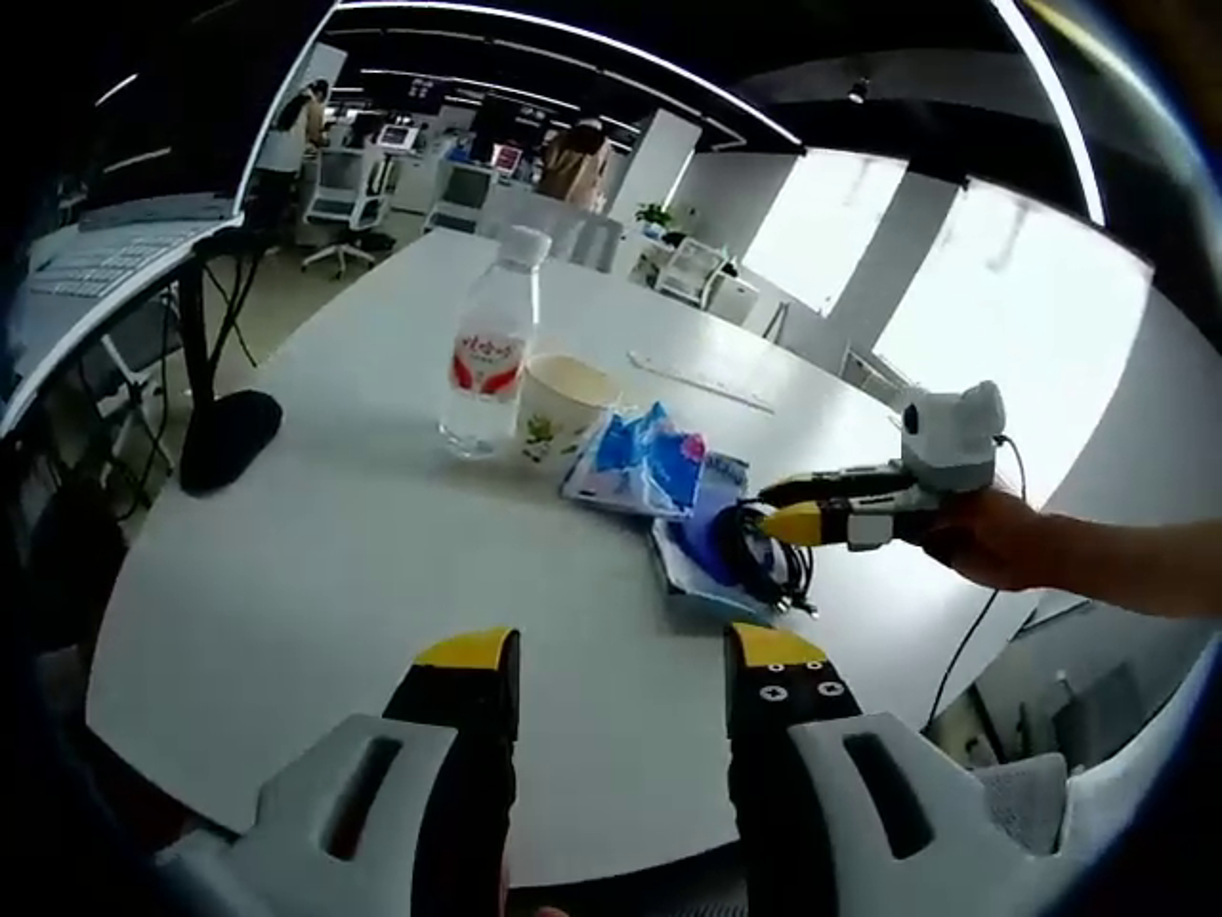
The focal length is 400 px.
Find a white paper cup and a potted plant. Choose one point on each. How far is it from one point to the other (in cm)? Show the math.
White paper cup: pixel (579, 405), depth ≈ 27.3 cm
Potted plant: pixel (655, 218), depth ≈ 325.2 cm
Difference across the image ≈ 217.4 cm
Depth difference = 325.2 - 27.3 = 297.9 cm
Distance = sqrt(difference across the image^2 + depth difference^2) = sqrt(217.4^2 + 297.9^2) = 368.8 cm
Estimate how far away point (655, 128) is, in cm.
410.6
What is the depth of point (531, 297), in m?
0.24
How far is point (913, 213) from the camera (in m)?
2.17
